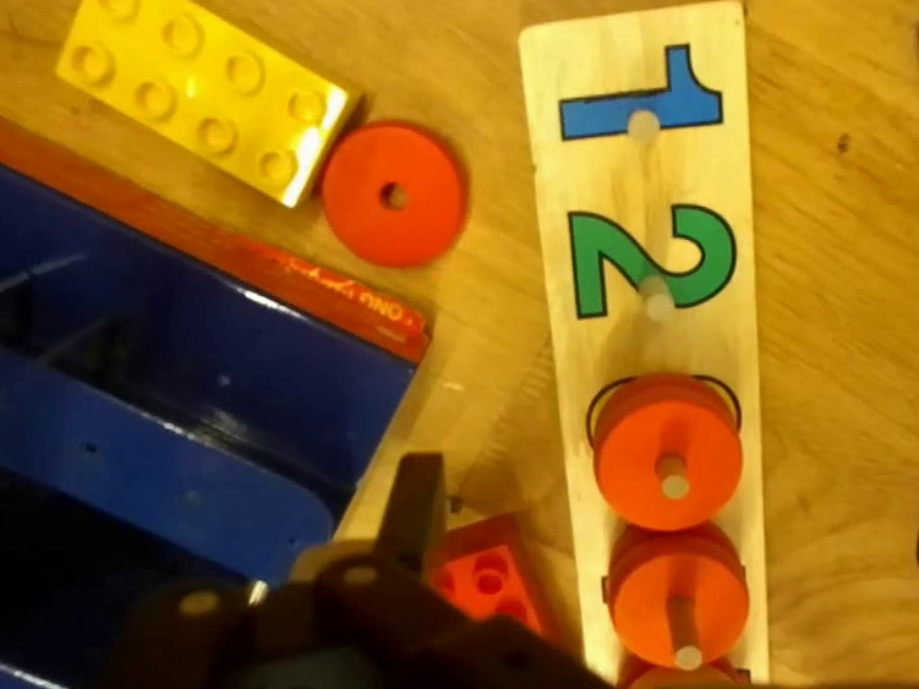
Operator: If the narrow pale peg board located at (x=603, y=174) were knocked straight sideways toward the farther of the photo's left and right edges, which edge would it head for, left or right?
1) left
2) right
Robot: 1) left
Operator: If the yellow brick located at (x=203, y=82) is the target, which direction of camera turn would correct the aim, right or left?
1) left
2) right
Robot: 1) left
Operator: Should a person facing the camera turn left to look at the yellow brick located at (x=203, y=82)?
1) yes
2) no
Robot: 2) no
